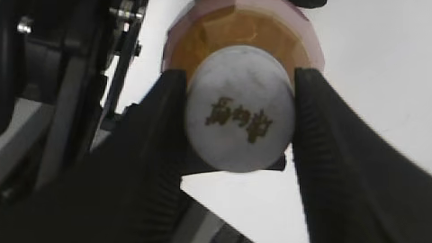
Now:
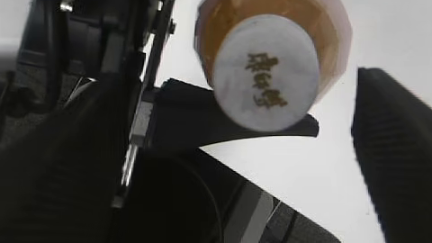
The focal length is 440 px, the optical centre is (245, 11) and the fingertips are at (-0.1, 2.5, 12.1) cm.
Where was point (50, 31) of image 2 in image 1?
[5, 53]
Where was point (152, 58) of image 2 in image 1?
[115, 80]
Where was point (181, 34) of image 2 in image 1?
[146, 54]
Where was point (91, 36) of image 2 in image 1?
[50, 60]
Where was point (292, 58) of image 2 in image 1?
[268, 94]
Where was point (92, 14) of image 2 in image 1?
[52, 37]
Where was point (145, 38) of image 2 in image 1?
[108, 60]
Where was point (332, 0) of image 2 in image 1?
[306, 29]
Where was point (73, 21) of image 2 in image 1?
[31, 43]
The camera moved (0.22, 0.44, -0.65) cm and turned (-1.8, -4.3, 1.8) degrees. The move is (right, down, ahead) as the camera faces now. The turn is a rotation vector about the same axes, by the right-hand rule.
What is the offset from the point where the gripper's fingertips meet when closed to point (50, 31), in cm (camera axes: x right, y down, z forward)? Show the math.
Match in image 1: (5, 53)
Lens distortion: small
Without the rotation = (5, 53) rotated by (1.8, 4.3, -1.8) degrees = (48, 45)
Parallax in y = 45 - 31 = 14 px
Pixels from centre = 45 - 11 = 34 px
Depth = (focal length * move down - pixels from centre * move ahead) / parallax = (440 * 0.44 - 34 * (-0.65)) / 14 = (193.6 - (-22.1)) / 14 = 215.7 / 14 = 15.4 cm
Right of the camera = (x - centre x) * depth / focal length = (50 - 245) * 15.4 / 440 = -6.8 cm
Down from the camera = (y - centre y) * depth / focal length = (31 - 11) * 15.4 / 440 = 0.7 cm
Offset = (right, down, depth) - fingertips = (-6.8, 0.7, 15.4) - (-0.1, 2.5, 12.1) = (-6.7, -1.8, 3.3) cm
Would closing now pinch that exact spot? no
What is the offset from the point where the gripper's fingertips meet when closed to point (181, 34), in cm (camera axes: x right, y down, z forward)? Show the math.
Match in image 1: (146, 54)
Lens distortion: small
Without the rotation = (146, 54) rotated by (1.8, 4.3, -1.8) degrees = (182, 42)
Parallax in y = 42 - 34 = 8 px, too small to triangulate
Depth ~ 35.0 cm
Right of the camera = (x - centre x) * depth / focal length = (181 - 245) * 35.0 / 440 = -5.1 cm
Down from the camera = (y - centre y) * depth / focal length = (34 - 11) * 35.0 / 440 = 1.8 cm
Offset = (right, down, depth) - fingertips = (-5.1, 1.8, 35.0) - (-0.1, 2.5, 12.1) = (-5.0, -0.7, 22.9) cm
Would closing now pinch that exact spot? no
